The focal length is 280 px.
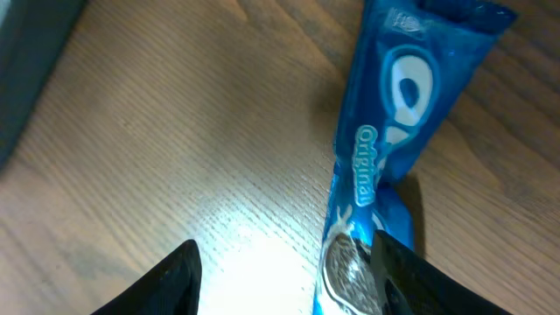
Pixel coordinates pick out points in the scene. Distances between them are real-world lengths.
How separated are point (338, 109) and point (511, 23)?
0.274 ft

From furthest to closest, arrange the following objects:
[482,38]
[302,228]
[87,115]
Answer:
[87,115], [302,228], [482,38]

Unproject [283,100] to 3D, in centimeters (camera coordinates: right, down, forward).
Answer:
(0.4, -3.1, 15.9)

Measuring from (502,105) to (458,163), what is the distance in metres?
0.033

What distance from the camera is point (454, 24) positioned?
109 mm

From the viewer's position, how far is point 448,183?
0.460 ft

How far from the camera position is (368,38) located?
0.114 m

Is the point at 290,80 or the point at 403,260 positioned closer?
the point at 403,260

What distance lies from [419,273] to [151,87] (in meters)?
0.178

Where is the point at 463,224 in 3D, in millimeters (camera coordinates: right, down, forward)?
(92, 34, 140)

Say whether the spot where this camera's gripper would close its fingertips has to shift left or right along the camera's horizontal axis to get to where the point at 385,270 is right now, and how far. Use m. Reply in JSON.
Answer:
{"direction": "right", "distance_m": 0.030}

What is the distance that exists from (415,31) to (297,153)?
0.081 m

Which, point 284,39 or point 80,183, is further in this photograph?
point 80,183

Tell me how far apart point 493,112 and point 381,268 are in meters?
0.102

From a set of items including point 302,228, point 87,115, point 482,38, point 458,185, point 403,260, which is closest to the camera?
point 403,260

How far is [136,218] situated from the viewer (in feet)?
0.636

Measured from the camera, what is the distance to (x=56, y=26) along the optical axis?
184 millimetres

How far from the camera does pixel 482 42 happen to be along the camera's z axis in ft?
0.361

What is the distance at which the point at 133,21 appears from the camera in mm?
181

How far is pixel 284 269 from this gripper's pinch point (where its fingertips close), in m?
0.079

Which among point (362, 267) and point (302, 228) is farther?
point (302, 228)

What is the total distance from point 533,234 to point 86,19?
0.945ft

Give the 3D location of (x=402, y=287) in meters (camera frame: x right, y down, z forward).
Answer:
(0.031, 0.032, 0.069)

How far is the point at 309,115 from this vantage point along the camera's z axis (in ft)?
0.511

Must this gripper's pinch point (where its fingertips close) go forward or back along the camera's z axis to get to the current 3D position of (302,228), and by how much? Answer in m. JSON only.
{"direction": "forward", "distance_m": 0.067}

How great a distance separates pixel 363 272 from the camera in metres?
0.118

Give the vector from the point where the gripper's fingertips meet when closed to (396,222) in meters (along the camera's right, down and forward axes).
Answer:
(0.053, -0.005, 0.031)
